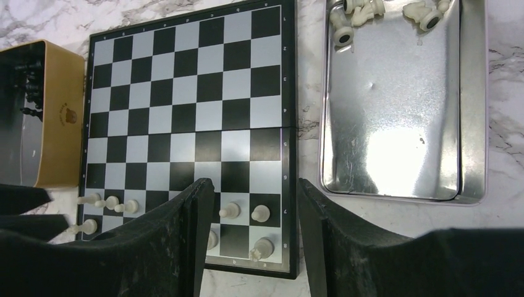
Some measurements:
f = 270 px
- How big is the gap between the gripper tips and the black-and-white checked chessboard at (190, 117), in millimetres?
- 173mm.
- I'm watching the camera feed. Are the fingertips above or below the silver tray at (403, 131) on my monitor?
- Below.
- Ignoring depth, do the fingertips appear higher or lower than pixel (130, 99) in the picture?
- Lower.
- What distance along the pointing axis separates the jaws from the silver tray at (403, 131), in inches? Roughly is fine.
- 3in.
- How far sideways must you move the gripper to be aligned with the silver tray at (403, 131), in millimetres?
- 132mm right.
